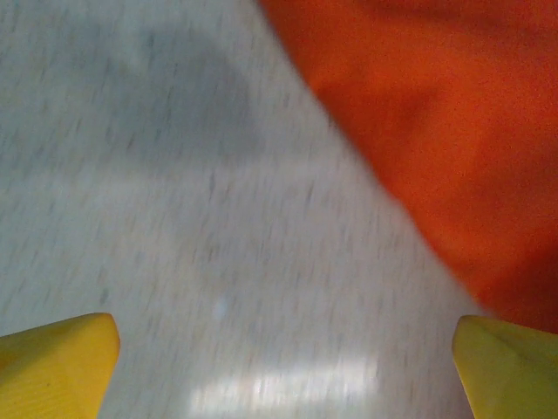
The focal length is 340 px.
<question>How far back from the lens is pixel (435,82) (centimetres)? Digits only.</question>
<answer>17.2</answer>
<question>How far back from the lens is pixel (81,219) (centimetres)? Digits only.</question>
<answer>18.1</answer>
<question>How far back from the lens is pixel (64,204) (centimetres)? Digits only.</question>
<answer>18.0</answer>
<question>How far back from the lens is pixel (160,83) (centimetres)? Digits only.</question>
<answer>18.3</answer>
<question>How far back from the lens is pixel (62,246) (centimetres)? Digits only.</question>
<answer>18.1</answer>
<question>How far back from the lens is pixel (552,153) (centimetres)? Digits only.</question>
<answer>16.8</answer>
